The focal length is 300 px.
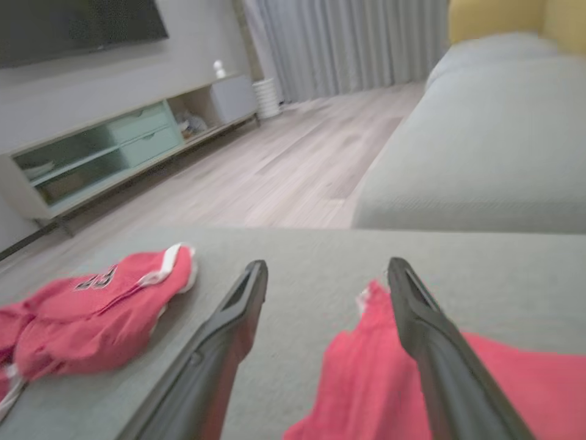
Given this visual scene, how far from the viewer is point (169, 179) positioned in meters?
2.259

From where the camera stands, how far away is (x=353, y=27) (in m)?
3.179

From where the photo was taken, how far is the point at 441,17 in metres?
2.772

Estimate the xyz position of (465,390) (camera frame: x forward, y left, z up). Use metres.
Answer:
(0.056, -0.036, -0.035)

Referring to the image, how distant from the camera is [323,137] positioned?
2.158 m

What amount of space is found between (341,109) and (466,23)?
3.699 ft

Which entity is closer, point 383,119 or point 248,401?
point 248,401

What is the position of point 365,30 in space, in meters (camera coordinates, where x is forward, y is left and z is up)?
(3.134, -0.749, 1.935)

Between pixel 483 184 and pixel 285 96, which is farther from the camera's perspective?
pixel 285 96

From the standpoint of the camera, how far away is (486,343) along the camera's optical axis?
0.159 metres

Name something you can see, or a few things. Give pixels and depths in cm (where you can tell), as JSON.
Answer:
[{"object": "low TV cabinet", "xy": [97, 153], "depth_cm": 197.1}, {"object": "crumpled jersey", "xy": [85, 311], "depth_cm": 29.9}, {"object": "folded red garment", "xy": [542, 391]}]

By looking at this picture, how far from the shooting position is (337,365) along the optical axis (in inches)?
5.56

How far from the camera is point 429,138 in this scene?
1.924 feet

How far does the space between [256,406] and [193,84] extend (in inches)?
120.35

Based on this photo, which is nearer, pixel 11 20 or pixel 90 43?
pixel 11 20

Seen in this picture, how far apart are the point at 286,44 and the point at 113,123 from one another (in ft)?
7.884

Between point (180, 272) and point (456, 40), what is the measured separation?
8.739 ft

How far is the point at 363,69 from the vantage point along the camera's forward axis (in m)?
3.326
